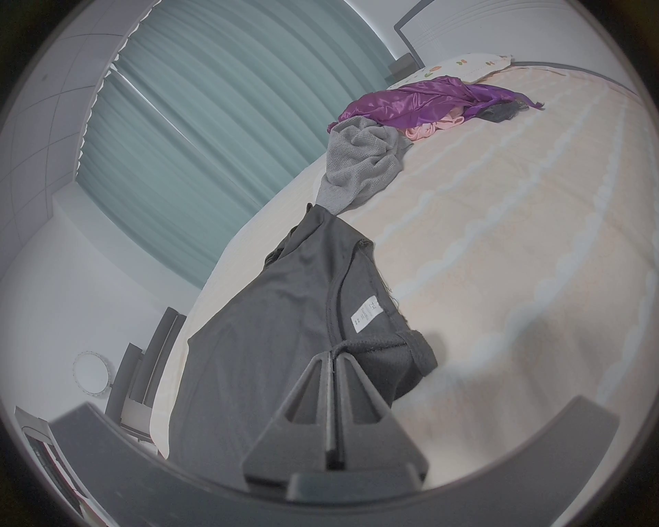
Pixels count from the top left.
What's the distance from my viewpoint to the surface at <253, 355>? 0.226 metres
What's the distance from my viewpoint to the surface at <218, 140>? 1.151 metres
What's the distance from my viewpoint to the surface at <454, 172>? 0.186 metres
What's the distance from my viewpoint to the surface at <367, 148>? 0.261 metres
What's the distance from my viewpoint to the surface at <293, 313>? 0.224 metres
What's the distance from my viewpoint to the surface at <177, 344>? 0.641 metres
